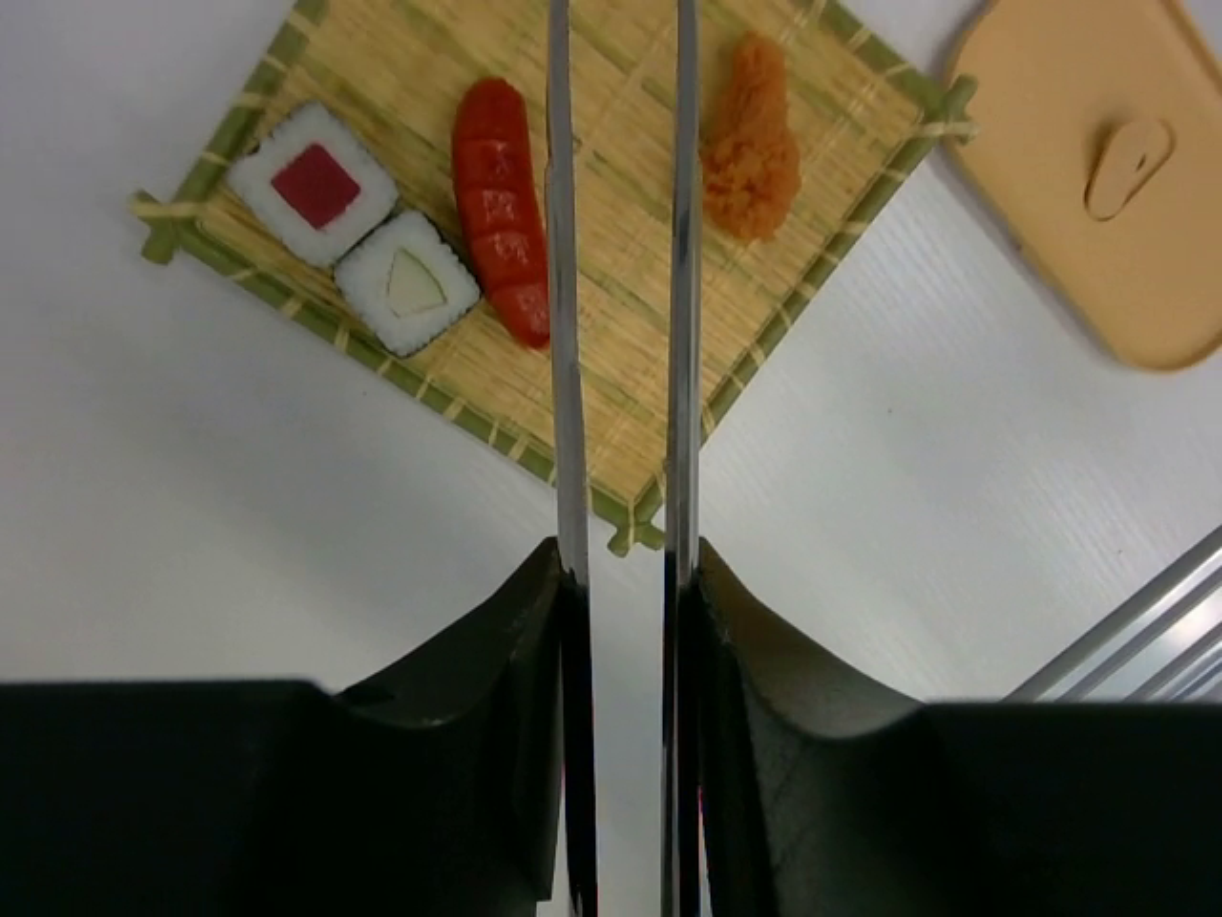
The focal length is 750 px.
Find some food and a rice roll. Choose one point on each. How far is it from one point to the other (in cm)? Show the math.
Food: at (493, 180), depth ≈ 25.3 cm
Rice roll: at (405, 281), depth ≈ 25.9 cm
Gap across the image ≈ 4.6 cm
Depth gap = 25.9 − 25.3 = 0.6 cm
Distance = √(gap across the image² + depth gap²) = √(4.6² + 0.6²) = 4.6 cm
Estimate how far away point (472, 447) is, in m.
0.309
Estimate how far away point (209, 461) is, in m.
0.294
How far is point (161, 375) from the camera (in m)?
0.282
